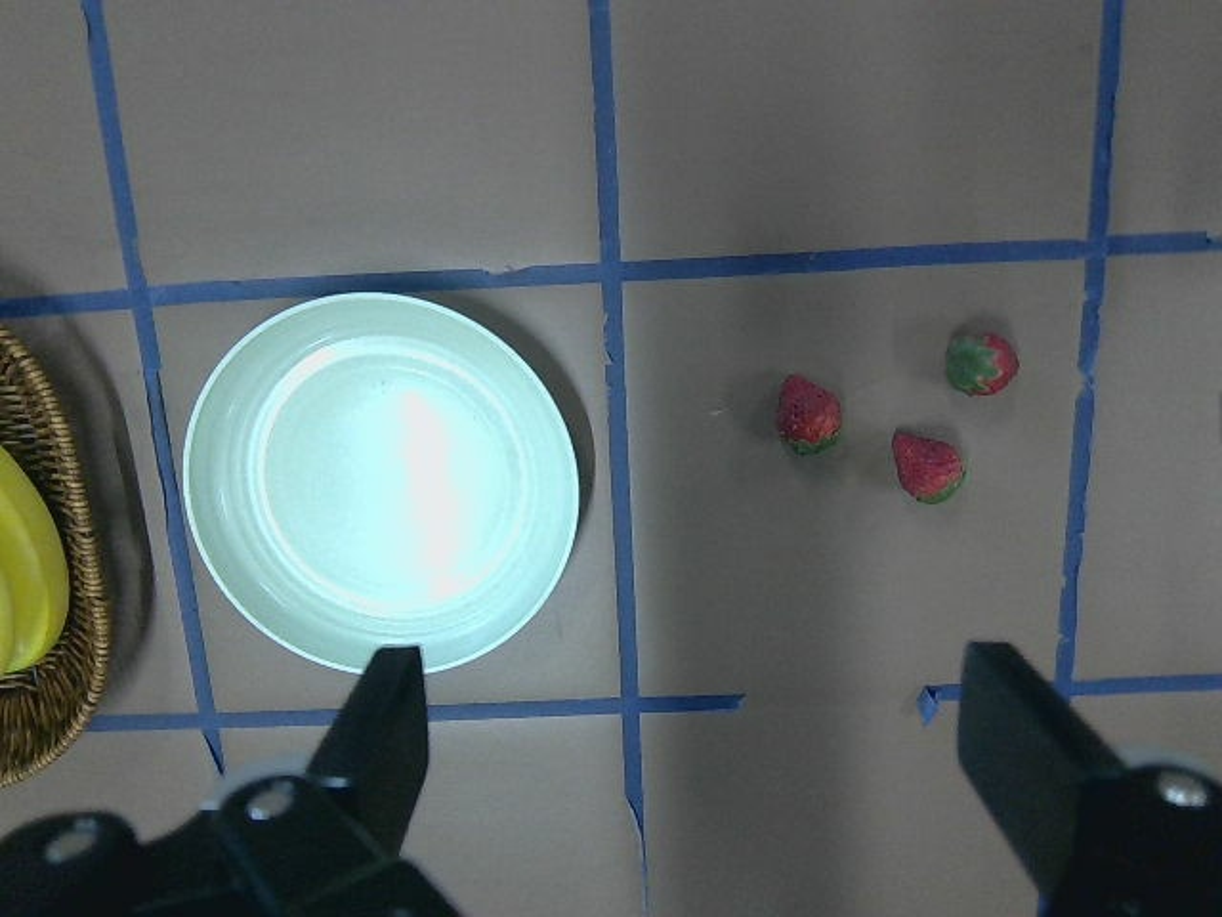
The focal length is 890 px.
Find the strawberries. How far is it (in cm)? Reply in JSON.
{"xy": [928, 465], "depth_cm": 43.7}
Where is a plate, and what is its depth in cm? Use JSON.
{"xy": [382, 476], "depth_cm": 46.0}
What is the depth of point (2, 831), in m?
0.521
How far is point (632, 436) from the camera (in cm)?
46.1
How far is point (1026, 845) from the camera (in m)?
0.123
